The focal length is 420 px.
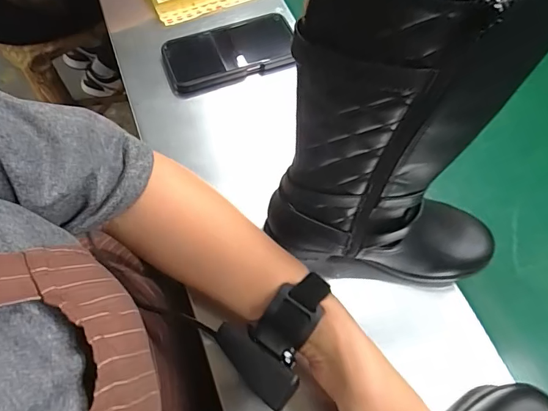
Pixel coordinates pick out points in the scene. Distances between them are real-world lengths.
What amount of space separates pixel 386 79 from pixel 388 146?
66mm

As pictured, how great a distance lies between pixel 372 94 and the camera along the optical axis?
229 mm

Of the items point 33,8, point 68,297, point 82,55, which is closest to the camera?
point 68,297

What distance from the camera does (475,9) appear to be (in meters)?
0.173

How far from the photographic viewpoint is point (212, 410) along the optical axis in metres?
0.436

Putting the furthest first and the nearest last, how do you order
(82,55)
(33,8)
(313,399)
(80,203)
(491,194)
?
1. (82,55)
2. (33,8)
3. (491,194)
4. (313,399)
5. (80,203)

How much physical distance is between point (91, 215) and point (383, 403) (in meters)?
0.238

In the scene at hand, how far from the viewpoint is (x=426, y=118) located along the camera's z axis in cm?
24.2

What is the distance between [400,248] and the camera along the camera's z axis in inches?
14.72

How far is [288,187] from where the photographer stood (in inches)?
13.31

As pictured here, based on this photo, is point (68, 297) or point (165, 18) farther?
point (165, 18)

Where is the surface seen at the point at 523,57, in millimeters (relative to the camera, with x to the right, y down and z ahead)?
(118, -72, 211)

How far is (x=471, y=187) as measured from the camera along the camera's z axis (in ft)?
1.618

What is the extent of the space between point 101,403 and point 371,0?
21.5 cm

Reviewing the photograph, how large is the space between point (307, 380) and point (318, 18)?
0.331 meters

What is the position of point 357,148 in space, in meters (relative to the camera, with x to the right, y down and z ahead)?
(0.053, -0.038, 0.278)

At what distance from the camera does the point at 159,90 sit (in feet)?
1.591

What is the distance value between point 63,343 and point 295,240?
9.06 inches

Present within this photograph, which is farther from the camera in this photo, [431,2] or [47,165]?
[47,165]

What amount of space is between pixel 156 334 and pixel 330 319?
182 millimetres

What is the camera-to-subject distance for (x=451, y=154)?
0.930 feet

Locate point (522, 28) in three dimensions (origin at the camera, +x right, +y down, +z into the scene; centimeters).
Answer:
(10.9, -7.9, 19.3)

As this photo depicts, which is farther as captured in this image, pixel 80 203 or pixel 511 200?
pixel 511 200
